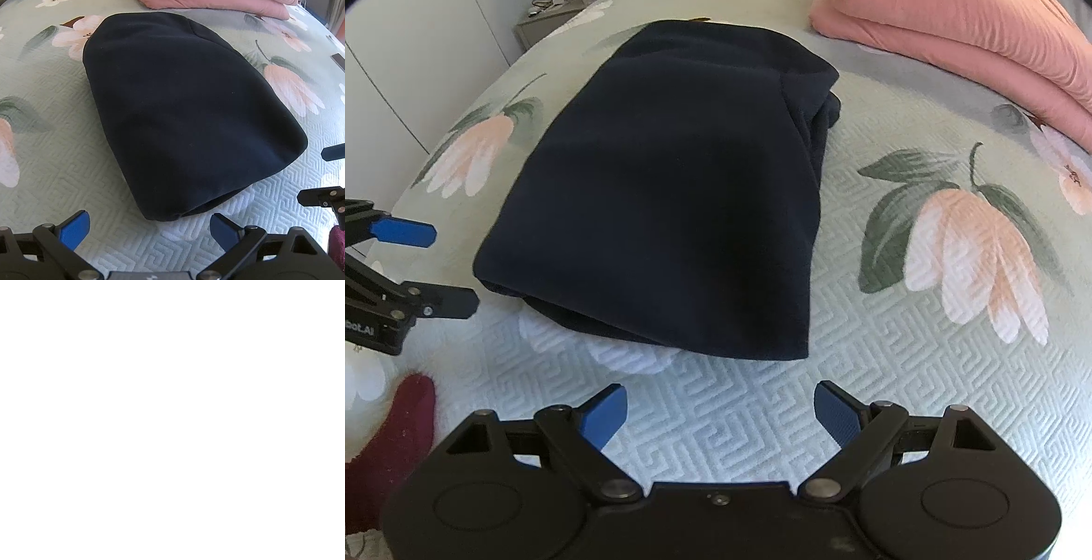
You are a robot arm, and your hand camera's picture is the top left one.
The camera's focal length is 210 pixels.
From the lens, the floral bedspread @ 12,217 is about 157 mm away.
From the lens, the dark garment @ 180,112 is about 190 mm away.
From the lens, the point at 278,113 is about 217 mm away.
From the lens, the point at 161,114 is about 182 mm away.
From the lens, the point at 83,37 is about 336 mm away.
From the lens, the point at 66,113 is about 235 mm away.
